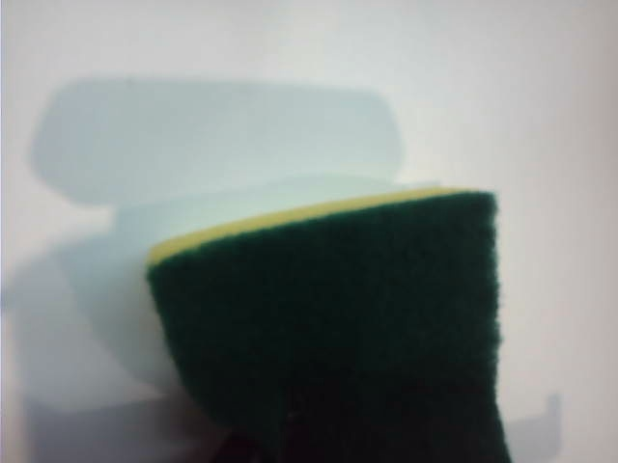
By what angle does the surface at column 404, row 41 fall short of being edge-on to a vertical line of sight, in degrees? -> 90 deg.
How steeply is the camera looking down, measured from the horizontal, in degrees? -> 74 deg.
